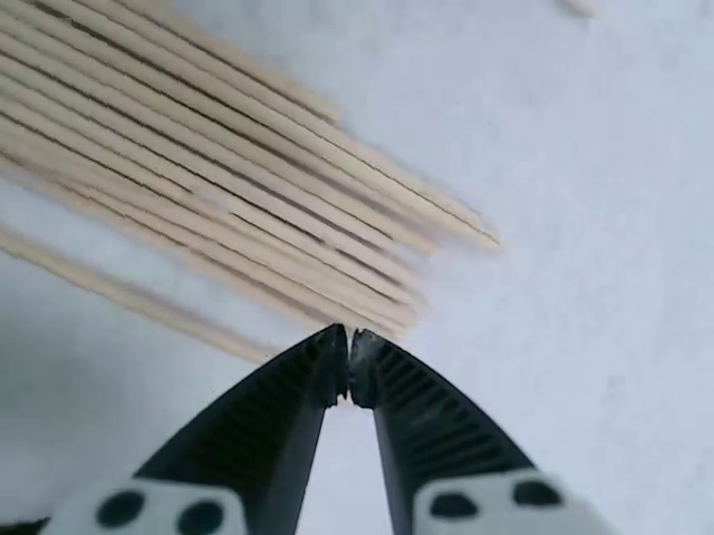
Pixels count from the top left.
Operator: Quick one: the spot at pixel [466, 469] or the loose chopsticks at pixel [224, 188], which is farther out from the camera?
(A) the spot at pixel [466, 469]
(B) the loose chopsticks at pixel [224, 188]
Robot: B
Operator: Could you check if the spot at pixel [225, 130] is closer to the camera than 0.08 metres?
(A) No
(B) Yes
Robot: A
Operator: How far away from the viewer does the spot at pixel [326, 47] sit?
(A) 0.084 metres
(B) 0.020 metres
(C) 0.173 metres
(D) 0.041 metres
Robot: C
